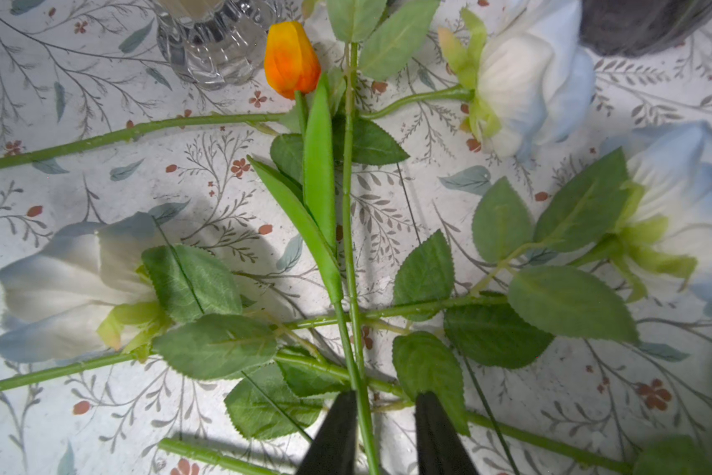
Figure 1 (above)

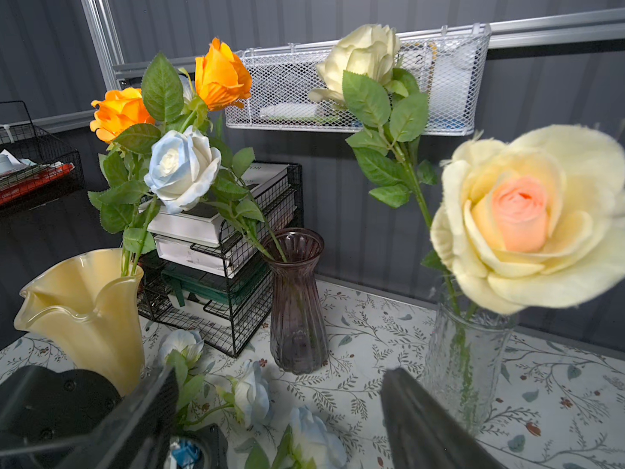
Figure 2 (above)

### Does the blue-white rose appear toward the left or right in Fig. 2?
left

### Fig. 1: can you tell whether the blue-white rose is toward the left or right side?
right

